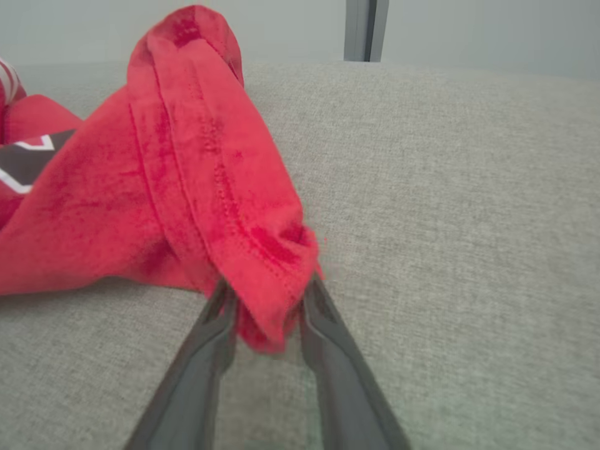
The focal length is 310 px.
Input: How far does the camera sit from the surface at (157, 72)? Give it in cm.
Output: About 12.1 cm
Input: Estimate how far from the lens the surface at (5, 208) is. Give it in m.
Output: About 0.086 m
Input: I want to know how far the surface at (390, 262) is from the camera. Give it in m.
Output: About 0.121 m
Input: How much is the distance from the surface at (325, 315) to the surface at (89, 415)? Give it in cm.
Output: About 8.3 cm
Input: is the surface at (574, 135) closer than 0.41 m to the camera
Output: Yes
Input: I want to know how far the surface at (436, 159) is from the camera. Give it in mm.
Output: About 166 mm
